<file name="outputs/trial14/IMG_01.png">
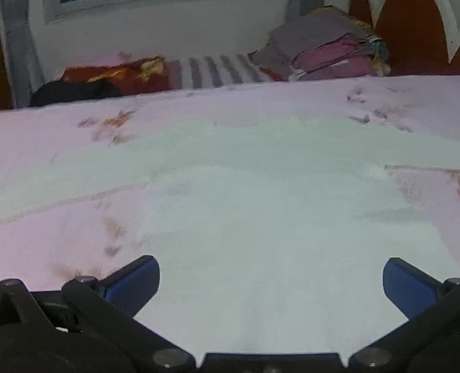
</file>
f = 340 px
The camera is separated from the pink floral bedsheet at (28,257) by 38.0 centimeters.
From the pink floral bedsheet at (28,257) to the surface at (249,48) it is 203.5 centimeters.
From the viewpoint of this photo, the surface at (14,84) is 179.4 centimeters away.
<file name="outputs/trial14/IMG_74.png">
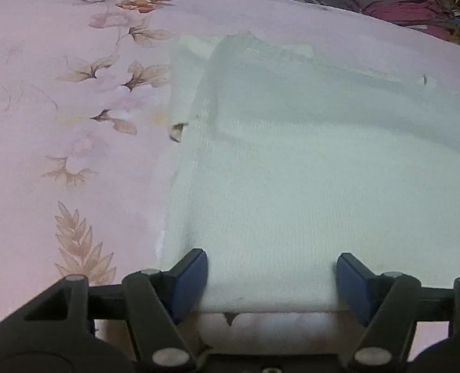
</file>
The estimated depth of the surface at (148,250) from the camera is 15.8 centimeters.
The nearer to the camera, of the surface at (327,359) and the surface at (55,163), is the surface at (327,359).
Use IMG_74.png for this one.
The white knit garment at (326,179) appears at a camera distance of 20.1 centimeters.
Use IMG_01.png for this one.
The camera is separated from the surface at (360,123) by 64.8 centimeters.
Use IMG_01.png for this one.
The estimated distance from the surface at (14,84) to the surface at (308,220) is 212.7 centimeters.
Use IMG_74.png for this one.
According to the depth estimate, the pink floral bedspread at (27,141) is 19.2 centimeters from the camera.
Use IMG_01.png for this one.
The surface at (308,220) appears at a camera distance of 42.2 centimeters.
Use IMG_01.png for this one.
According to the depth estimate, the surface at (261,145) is 58.4 centimeters from the camera.
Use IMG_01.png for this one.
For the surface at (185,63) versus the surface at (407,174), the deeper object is the surface at (185,63).
